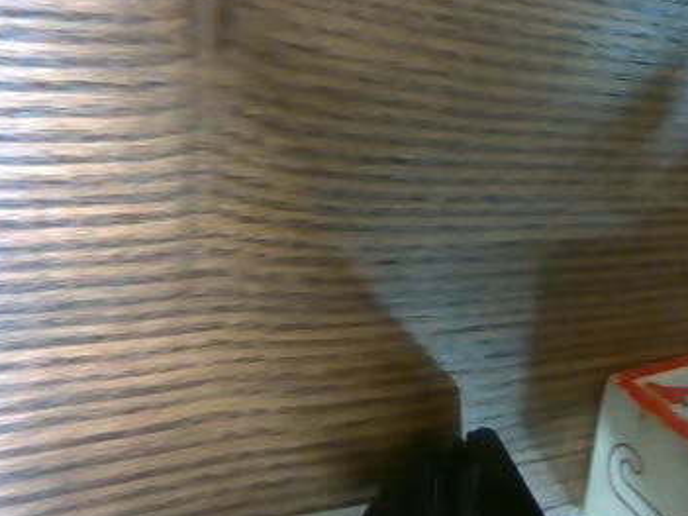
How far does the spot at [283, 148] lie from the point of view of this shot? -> 75mm
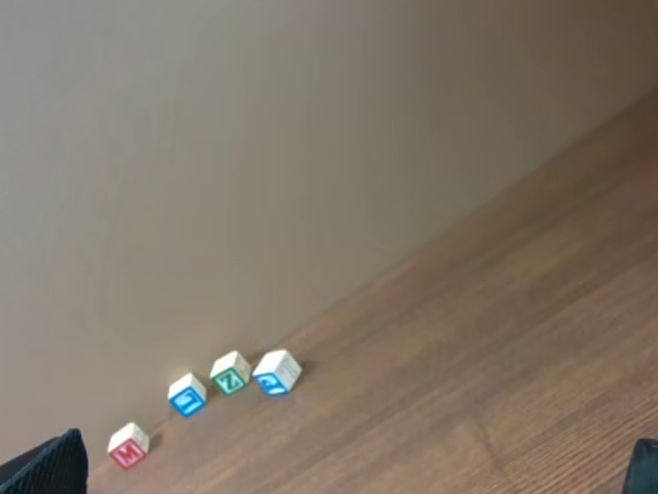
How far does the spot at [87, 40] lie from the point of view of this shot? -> 552mm
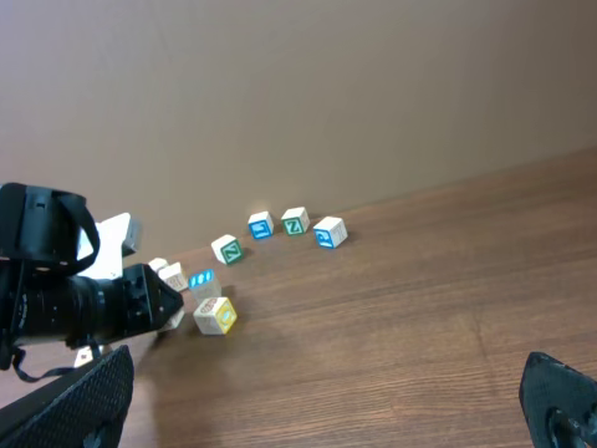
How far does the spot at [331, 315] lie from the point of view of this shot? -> 411mm
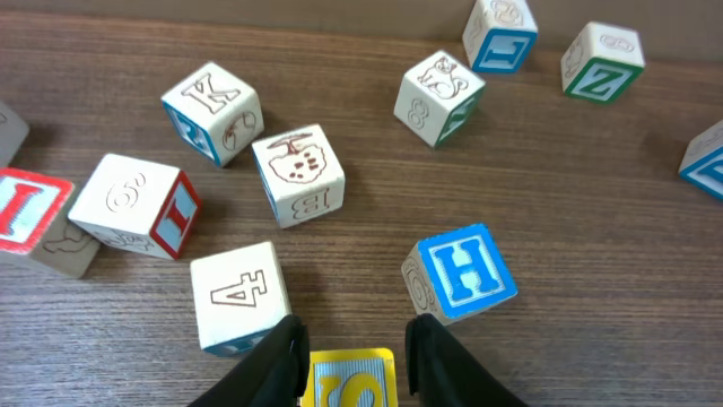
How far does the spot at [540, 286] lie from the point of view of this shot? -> 166mm
